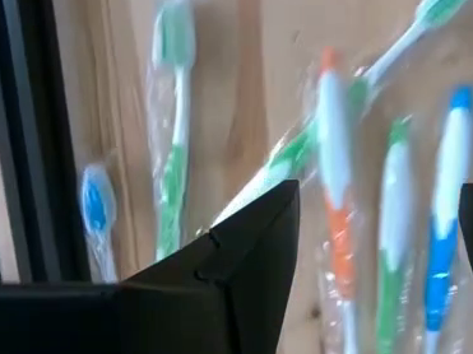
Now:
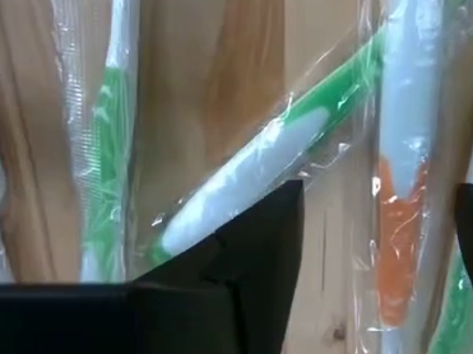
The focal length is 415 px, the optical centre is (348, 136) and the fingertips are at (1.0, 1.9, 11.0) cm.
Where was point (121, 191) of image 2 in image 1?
[178, 213]
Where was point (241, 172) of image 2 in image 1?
[244, 201]
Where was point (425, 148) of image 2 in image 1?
[348, 179]
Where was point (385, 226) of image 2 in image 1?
[333, 226]
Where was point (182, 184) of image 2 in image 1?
[212, 209]
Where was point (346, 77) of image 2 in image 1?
[299, 142]
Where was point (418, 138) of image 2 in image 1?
[343, 174]
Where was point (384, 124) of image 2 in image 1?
[322, 167]
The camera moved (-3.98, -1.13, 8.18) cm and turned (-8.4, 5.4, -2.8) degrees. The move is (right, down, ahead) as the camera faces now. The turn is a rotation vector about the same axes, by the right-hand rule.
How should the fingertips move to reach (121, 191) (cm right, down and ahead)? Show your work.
In image 1: (178, 213)
Lens distortion: small
Corrected for the turn = (178, 213) rotated by (8.4, -5.4, 2.8) degrees = (131, 144)
Shift in y = 144 - 191 = -47 px
Pixels from centre = 144 - 136 = 8 px
Depth = (focal length · move down - pixels from centre · move ahead) / shift = (415 · (-1.13) - 8 · 8.18) / (-47) = (-468.95 - 65.44) / (-47) = -534.39 / (-47) = 11.4 cm
Right of the camera = (x - centre x) · depth / focal length = (121 - 348) · 11.4 / 415 = -6.2 cm
Down from the camera = (y - centre y) · depth / focal length = (191 - 136) · 11.4 / 415 = 1.5 cm
Offset = (right, down, depth) - fingertips = (-6.2, 1.5, 11.4) - (1.0, 1.9, 11.0) = (-7.2, -0.4, 0.4) cm
Between the fingers? no
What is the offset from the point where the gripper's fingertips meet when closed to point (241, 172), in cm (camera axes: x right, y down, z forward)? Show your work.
In image 1: (244, 201)
Lens distortion: small
Corrected for the turn = (244, 201) rotated by (8.4, -5.4, 2.8) degrees = (201, 134)
Shift in x = 201 - 241 = -40 px
Pixels from centre = 201 - 348 = -147 px
Depth = (focal length · move right - pixels from centre · move ahead) / shift = (415 · (-3.98) - (-147) · 8.18) / (-40) = (-1651.7 - (-1202.46)) / (-40) = -449.24 / (-40) = 11.2 cm
Right of the camera = (x - centre x) · depth / focal length = (241 - 348) · 11.2 / 415 = -2.9 cm
Down from the camera = (y - centre y) · depth / focal length = (172 - 136) · 11.2 / 415 = 1.0 cm
Offset = (right, down, depth) - fingertips = (-2.9, 1.0, 11.2) - (1.0, 1.9, 11.0) = (-3.9, -0.9, 0.2) cm
Between the fingers? maybe
